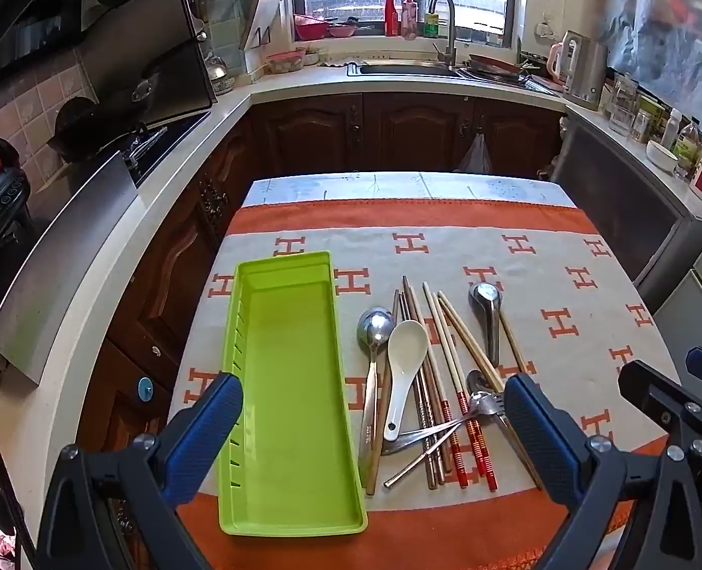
What's the range from the camera to the empty green tray at (291, 401)?
A. 16 centimeters B. 30 centimeters
B.

Which is farther from the spot the photo was taken from, the white ceramic spoon at (405, 361) or the kettle at (582, 70)?
A. the white ceramic spoon B. the kettle
B.

Camera distance of the stove at (134, 148)?
A. 28 centimeters B. 229 centimeters C. 56 centimeters D. 113 centimeters
C.

Looking at this photo, what's the depth of the point at (557, 463)?
A. 13 centimeters B. 6 centimeters
B.

So which is further, the point at (515, 66) or the point at (403, 218)?
A. the point at (515, 66) B. the point at (403, 218)
A.

Does the point at (349, 512) fall at a range of less than 10 centimeters from the camera?
A. Yes B. No
B.

Give the 3D distance separating the point at (403, 218) and the point at (349, 512).
A. 12 centimeters B. 22 centimeters C. 41 centimeters D. 6 centimeters
C.

